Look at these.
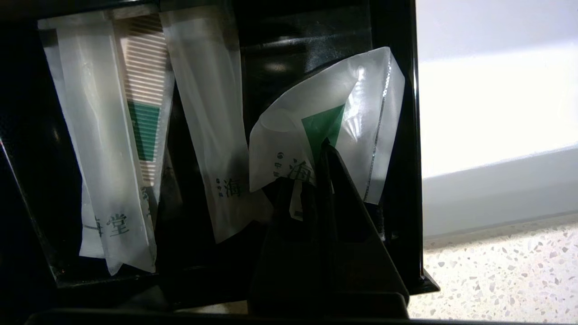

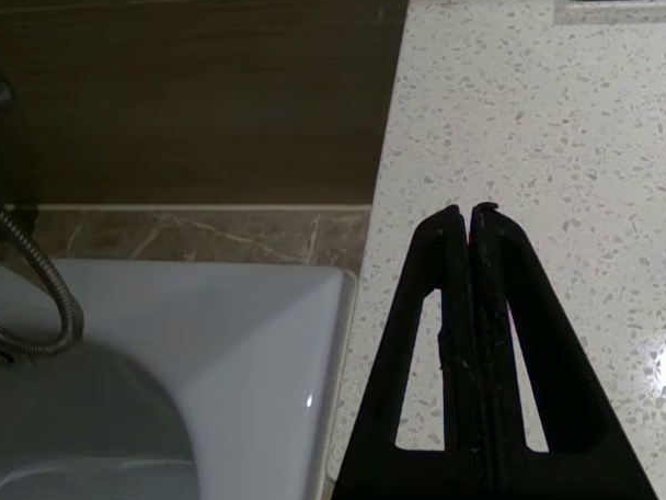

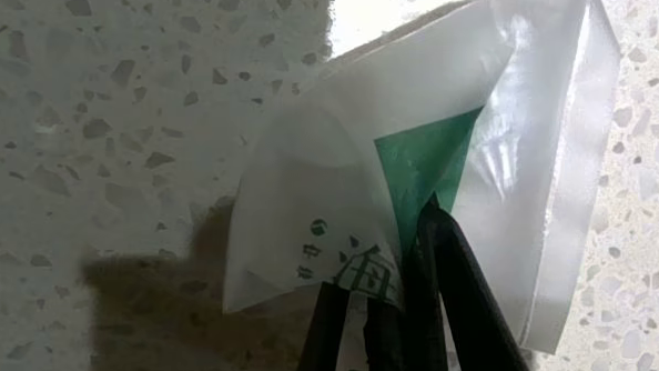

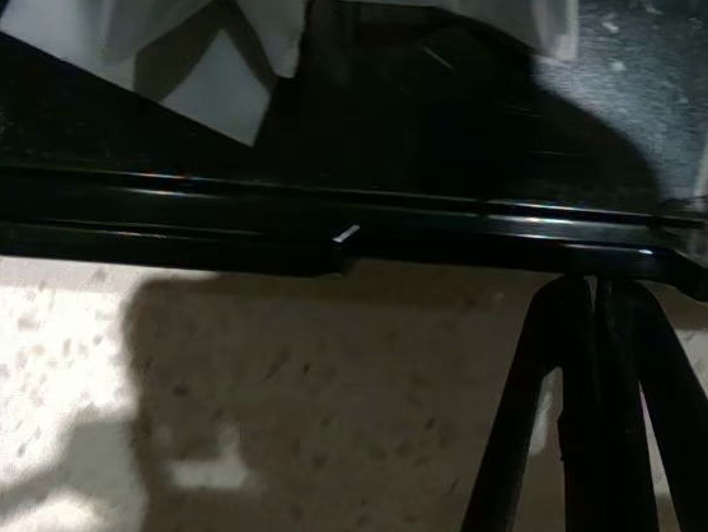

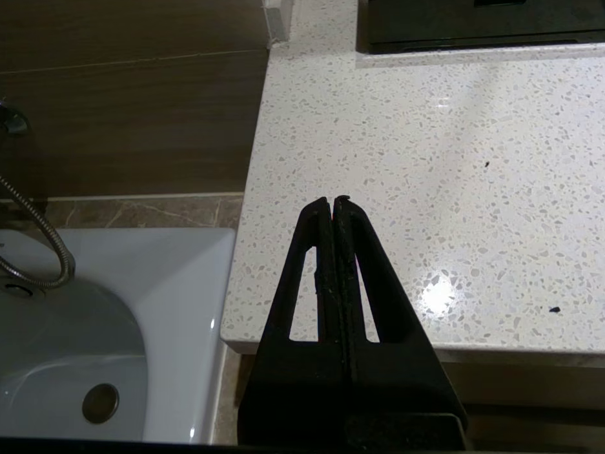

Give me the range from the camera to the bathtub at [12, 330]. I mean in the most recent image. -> 80.4 centimetres
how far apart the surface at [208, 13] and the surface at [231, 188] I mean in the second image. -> 20.3 centimetres
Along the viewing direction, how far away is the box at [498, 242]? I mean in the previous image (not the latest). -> 13.3 centimetres
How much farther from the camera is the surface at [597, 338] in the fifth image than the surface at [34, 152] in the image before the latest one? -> 9.8 centimetres
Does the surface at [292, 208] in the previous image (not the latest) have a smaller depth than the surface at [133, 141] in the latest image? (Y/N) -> Y
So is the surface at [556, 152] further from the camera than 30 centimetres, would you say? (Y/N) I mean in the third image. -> N
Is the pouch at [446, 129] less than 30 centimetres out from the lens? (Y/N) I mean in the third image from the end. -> Y
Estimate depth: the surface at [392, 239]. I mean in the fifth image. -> 30.2 centimetres
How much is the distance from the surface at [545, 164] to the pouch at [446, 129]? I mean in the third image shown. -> 2.1 centimetres
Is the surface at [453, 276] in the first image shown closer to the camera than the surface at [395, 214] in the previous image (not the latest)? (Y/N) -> N
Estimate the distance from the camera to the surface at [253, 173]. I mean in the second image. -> 66.3 centimetres
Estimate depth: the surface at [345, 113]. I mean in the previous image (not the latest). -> 14.2 centimetres
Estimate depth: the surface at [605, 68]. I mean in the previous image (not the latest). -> 13.5 centimetres
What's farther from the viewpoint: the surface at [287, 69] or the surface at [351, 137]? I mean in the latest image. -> The surface at [287, 69]
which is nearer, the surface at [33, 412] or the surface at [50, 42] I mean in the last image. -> The surface at [50, 42]
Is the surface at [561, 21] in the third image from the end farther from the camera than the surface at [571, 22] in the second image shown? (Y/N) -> N
